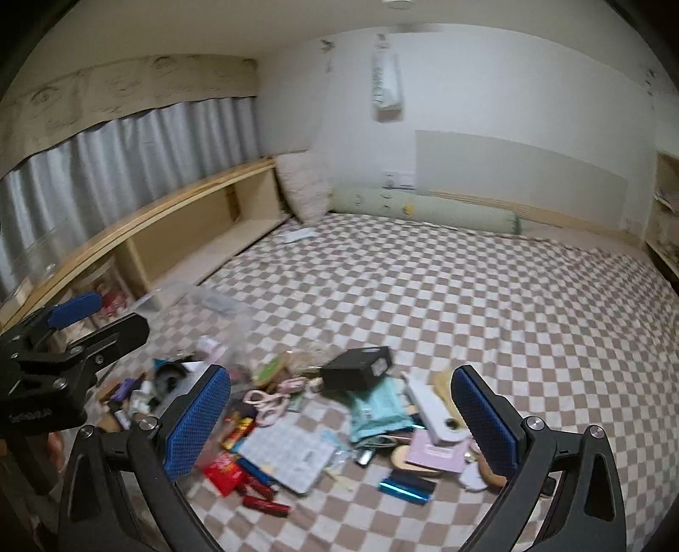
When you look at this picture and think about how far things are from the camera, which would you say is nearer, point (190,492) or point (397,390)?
point (190,492)
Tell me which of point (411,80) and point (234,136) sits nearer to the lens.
point (411,80)
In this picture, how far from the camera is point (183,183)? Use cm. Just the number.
91.8
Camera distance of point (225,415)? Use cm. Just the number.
38.5
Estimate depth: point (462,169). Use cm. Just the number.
102.3
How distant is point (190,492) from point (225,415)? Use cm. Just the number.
17.0
